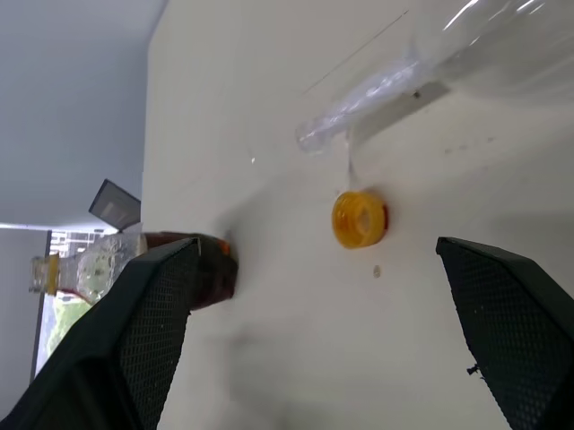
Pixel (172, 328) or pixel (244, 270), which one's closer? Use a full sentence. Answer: From the camera's viewpoint, the closer of pixel (244, 270) and pixel (172, 328) is pixel (172, 328).
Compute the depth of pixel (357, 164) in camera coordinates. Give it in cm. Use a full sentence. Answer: The distance between the camera and pixel (357, 164) comes out to 20.7 centimeters.
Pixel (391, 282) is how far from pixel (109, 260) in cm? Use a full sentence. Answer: The direct distance between pixel (109, 260) and pixel (391, 282) works out to 20.6 centimeters.
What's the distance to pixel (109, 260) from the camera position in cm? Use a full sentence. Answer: Pixel (109, 260) sits 26.4 centimeters from the camera.
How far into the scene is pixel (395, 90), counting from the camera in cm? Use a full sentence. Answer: The depth at pixel (395, 90) is 17.7 centimeters.
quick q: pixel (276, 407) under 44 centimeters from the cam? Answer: Yes
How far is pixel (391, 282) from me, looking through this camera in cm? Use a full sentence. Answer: Measured from the camera, pixel (391, 282) is 17.9 centimeters away.
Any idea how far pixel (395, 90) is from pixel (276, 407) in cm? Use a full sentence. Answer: The segment joining pixel (395, 90) and pixel (276, 407) has a length of 22.3 centimeters.
